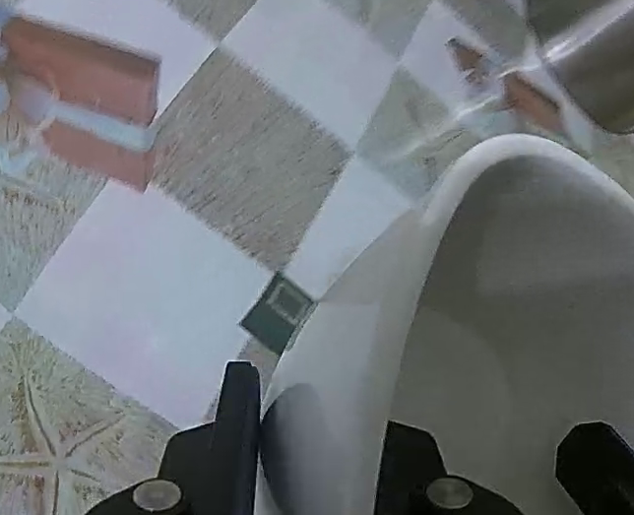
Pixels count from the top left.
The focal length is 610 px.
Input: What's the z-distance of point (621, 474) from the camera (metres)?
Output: 0.121 m
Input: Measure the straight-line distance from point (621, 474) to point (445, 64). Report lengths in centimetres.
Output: 21.6 cm
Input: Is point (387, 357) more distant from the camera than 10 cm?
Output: no
